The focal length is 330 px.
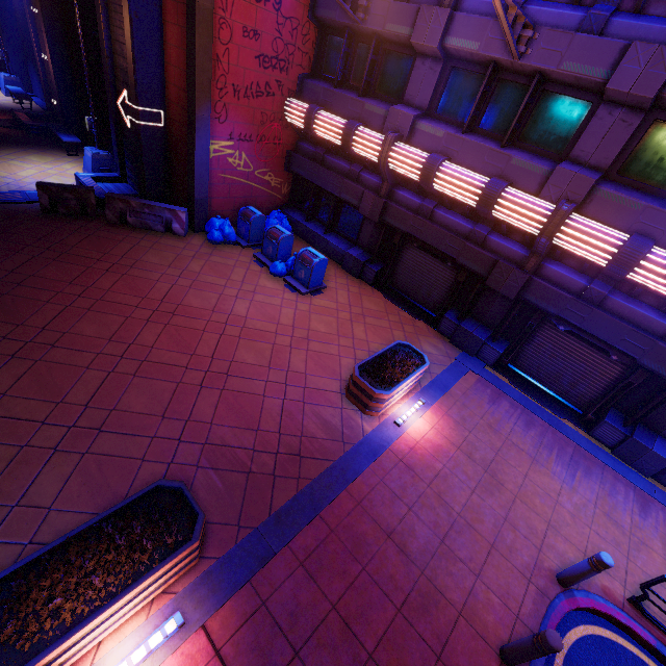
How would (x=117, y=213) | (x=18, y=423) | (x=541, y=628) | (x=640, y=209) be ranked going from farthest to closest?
(x=117, y=213) > (x=640, y=209) > (x=18, y=423) > (x=541, y=628)

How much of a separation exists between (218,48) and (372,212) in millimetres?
6439

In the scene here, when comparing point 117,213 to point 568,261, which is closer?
point 568,261

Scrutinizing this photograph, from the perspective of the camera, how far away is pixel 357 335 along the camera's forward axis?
390 inches

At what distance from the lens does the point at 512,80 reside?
835 cm

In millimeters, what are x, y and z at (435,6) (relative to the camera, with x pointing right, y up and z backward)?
(2573, 8190, -8359)

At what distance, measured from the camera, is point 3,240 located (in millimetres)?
9094

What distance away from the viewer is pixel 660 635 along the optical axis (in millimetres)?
5543

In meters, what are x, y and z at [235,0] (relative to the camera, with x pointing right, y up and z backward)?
(-2.70, 9.21, -9.23)

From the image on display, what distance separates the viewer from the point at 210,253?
11414 mm

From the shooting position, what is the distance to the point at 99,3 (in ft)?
34.0

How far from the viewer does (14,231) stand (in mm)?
9539

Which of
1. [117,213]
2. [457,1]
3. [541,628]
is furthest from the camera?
[117,213]

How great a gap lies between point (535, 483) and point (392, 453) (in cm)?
332

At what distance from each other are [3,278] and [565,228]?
13.3 m

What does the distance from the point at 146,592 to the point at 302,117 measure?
13.2 meters

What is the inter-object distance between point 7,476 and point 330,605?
5086mm

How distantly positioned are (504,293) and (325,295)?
540 cm

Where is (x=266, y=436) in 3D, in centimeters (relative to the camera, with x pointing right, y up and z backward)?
(-130, -203, -653)

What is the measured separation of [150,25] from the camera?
9875mm

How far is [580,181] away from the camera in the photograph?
7504 millimetres

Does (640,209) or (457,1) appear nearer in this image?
(640,209)

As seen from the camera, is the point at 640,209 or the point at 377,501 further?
the point at 640,209
